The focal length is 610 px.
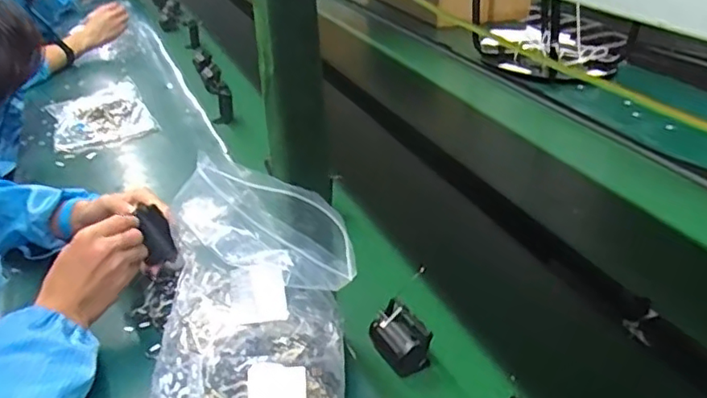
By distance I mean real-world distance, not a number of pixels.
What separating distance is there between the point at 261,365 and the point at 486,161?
1.020 metres

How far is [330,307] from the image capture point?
600 mm

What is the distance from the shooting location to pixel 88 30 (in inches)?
57.47

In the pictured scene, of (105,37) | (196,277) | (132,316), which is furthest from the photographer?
(105,37)

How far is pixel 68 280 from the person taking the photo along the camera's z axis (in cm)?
62.8

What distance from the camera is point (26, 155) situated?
1104 mm

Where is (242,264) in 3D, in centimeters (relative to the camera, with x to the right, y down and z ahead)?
(-9.8, 5.8, 54.3)

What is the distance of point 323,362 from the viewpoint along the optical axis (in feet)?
1.811

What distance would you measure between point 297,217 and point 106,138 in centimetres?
71.7

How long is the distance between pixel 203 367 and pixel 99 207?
0.323m

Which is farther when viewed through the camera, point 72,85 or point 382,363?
point 72,85

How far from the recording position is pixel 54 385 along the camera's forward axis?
21.73 inches

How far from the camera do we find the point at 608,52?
4.604ft

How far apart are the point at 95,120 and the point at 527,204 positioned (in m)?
0.855

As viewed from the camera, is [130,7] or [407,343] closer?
[407,343]

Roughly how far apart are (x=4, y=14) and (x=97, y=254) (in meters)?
0.243

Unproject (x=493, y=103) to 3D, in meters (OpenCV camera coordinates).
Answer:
(0.345, -0.236, 1.511)

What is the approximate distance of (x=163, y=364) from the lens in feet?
1.804

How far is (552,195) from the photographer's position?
3.874ft

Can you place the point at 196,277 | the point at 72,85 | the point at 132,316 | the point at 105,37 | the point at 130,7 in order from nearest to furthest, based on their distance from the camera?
the point at 196,277 < the point at 132,316 < the point at 72,85 < the point at 105,37 < the point at 130,7

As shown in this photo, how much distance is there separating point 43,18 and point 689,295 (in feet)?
5.077

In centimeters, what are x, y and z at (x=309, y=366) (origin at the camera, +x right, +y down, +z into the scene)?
(-3.9, 14.8, 54.2)

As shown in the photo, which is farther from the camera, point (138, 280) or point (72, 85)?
point (72, 85)
